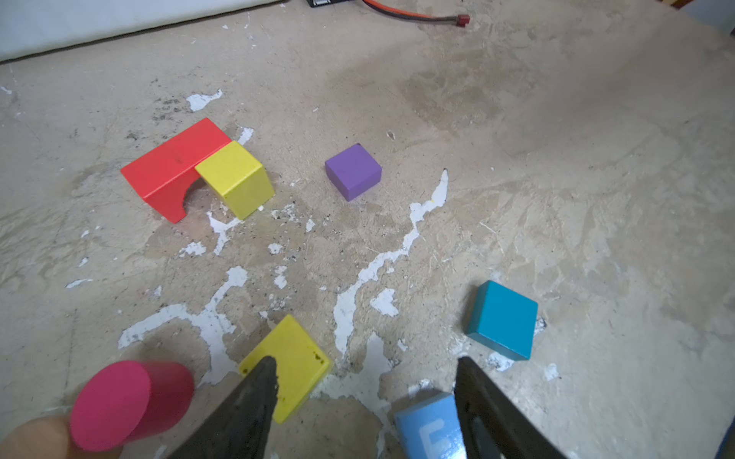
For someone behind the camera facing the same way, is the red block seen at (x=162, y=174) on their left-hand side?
Yes.

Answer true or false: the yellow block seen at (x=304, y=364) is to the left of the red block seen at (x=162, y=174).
False.

